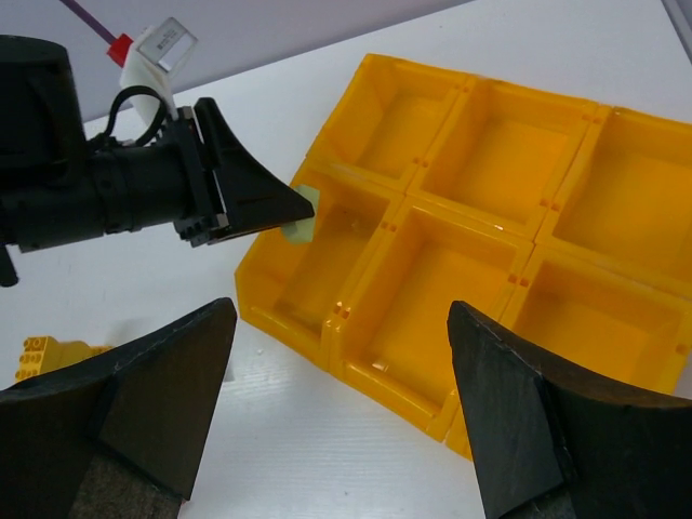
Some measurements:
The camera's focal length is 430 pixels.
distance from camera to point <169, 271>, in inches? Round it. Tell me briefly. Point <169, 271> lies at roughly 21 inches from the camera.
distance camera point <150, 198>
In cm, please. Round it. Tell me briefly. Point <150, 198> is at a depth of 28 centimeters.
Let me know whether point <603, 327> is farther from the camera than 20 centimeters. yes
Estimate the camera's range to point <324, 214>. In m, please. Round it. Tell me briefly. Point <324, 214> appears at a camera distance of 0.49 meters.
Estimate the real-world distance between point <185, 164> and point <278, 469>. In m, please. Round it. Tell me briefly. The 3D distance between point <185, 164> and point <278, 469> comes to 0.31 meters.
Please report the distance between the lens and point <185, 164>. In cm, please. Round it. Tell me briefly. The depth of point <185, 164> is 28 centimeters.
